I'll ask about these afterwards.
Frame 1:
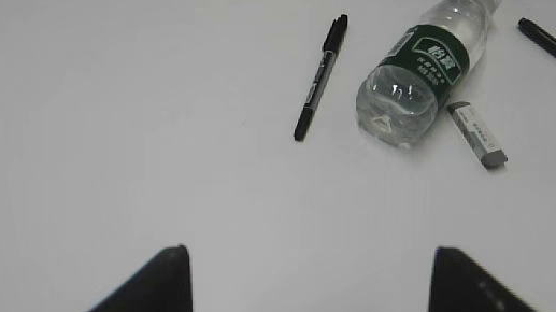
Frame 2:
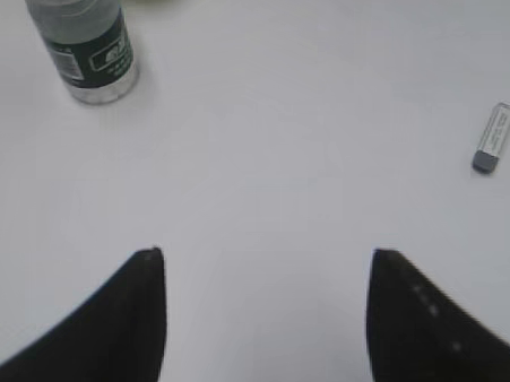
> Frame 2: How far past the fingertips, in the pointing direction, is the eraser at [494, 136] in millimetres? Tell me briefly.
Approximately 288 millimetres.
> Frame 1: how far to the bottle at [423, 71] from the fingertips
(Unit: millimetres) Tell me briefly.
approx 285 millimetres
